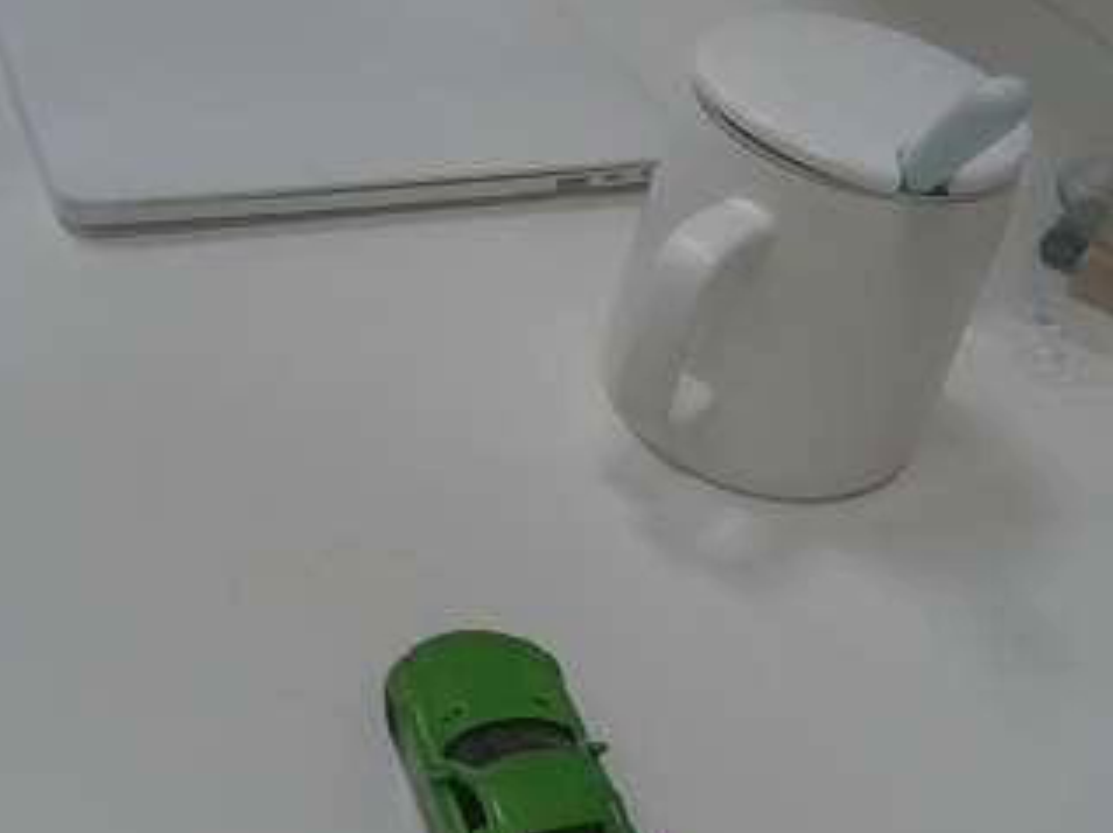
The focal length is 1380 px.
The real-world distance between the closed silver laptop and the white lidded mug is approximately 26.1 cm.
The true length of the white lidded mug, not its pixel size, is 12.4 cm.
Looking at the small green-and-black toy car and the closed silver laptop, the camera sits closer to the small green-and-black toy car.
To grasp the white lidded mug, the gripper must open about 8.6 cm.
